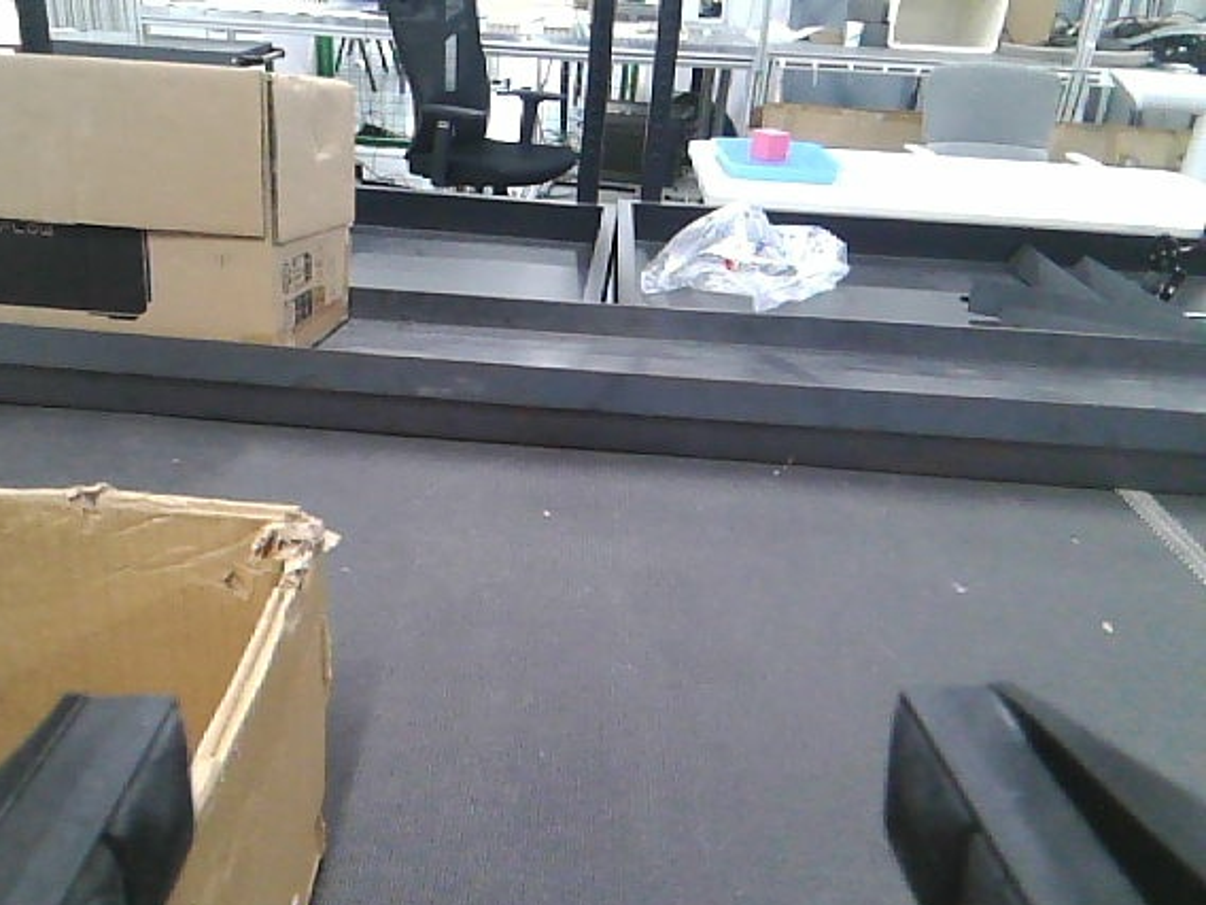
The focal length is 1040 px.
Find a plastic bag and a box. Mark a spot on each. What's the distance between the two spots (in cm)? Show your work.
Plastic bag: pixel (727, 253), depth ≈ 158.8 cm
Box: pixel (124, 196), depth ≈ 86.6 cm
Offset in the image plane ≈ 64.4 cm
Depth offset = 158.8 − 86.6 = 72.2 cm
Distance = √(offset in the image plane² + depth offset²) = √(64.4² + 72.2²) = 96.7 cm
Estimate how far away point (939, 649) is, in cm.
69.2
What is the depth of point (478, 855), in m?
0.53
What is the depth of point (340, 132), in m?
1.03
